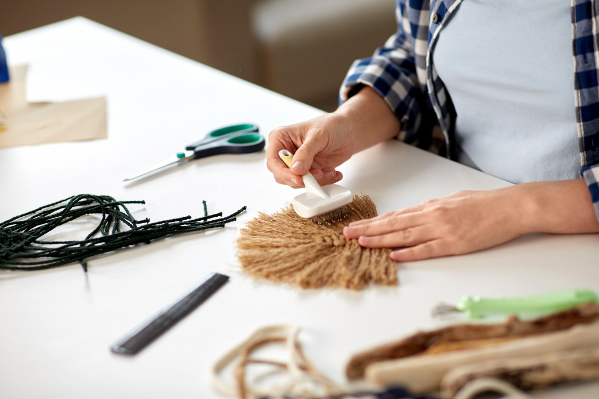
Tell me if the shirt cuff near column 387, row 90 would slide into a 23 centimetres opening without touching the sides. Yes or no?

Yes.

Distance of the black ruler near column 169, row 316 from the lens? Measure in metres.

0.690 metres.

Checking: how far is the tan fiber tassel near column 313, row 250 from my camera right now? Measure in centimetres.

75.1 centimetres.

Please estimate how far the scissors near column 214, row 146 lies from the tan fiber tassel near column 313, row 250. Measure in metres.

0.265 metres.

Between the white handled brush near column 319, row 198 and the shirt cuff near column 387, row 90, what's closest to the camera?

The white handled brush.

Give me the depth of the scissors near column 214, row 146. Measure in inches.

38.0 inches.

